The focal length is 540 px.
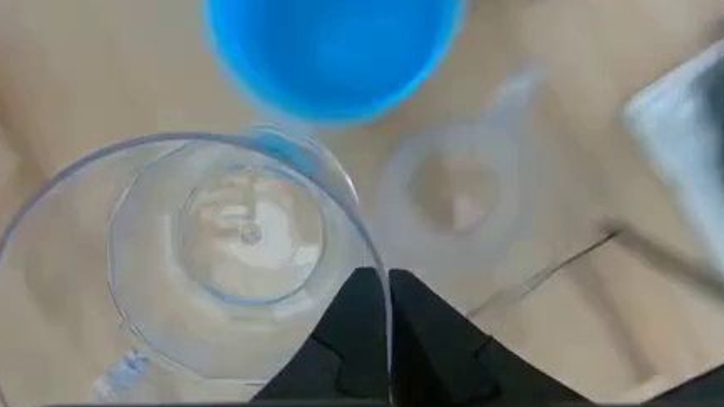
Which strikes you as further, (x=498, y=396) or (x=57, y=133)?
(x=57, y=133)

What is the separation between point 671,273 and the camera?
0.321 m

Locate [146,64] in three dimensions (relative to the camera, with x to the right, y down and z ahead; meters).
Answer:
(-0.131, -0.084, 0.321)

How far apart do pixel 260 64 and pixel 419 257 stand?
0.545ft

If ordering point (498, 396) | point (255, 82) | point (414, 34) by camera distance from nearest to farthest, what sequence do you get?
1. point (498, 396)
2. point (255, 82)
3. point (414, 34)

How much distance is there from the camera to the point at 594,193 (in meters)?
0.317

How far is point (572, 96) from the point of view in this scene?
0.309 metres

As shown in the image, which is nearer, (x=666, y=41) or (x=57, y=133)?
(x=666, y=41)

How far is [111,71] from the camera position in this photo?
1.064ft

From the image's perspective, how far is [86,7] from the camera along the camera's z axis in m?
0.319

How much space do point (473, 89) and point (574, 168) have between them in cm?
7.4

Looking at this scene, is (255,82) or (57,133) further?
(57,133)

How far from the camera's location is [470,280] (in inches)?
12.87

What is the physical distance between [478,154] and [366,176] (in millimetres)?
66

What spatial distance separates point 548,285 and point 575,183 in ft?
0.205

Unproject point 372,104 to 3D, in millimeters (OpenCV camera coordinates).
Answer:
(3, -33, 184)

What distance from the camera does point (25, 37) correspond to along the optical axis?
1.071 ft

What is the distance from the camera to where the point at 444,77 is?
12.24 inches

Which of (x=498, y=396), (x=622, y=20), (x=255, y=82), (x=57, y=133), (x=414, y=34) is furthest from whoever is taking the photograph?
(x=57, y=133)

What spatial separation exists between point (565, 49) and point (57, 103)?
0.307m

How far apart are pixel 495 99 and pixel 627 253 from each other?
11.9 centimetres

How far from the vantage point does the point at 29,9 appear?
1.060ft

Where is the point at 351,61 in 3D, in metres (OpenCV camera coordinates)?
(-0.006, -0.072, 0.273)
